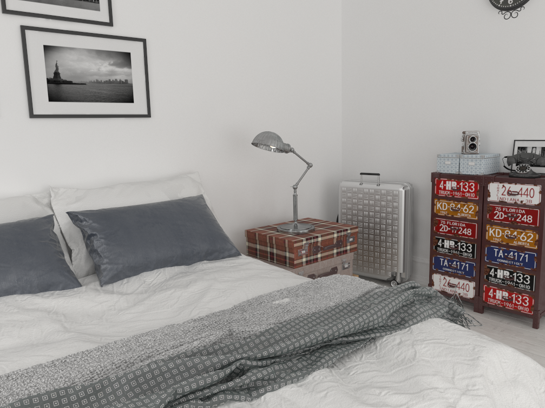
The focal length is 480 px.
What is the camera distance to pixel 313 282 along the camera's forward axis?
217 cm

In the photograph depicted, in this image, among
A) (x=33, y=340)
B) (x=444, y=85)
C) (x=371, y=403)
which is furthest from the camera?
(x=444, y=85)

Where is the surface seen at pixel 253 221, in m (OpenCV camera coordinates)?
(-0.15, 0.14, 3.75)

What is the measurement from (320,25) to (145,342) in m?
3.21

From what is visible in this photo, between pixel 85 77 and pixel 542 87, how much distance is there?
2.81 metres

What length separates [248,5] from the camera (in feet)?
11.5

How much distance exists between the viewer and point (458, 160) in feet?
10.6

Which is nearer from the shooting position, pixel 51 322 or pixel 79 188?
pixel 51 322

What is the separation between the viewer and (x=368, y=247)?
388 centimetres

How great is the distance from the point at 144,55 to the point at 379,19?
1.97 metres

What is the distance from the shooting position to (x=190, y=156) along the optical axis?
3.32 metres

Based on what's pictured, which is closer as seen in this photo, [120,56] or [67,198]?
[67,198]

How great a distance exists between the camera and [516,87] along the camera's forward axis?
10.4 ft

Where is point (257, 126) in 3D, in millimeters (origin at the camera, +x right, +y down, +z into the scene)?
(-116, -594, 3683)

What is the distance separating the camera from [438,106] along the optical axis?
11.8 ft

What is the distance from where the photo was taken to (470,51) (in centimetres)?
336

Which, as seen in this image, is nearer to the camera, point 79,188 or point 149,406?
point 149,406

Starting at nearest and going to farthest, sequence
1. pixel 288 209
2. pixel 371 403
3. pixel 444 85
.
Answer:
pixel 371 403 → pixel 444 85 → pixel 288 209

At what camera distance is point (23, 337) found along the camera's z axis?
1.77m

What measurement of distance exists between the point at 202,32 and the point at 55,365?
247 centimetres

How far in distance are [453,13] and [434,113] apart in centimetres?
70

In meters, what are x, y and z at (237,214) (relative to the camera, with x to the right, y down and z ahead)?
(-0.27, 0.08, 3.64)

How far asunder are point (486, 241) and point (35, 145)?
286 cm
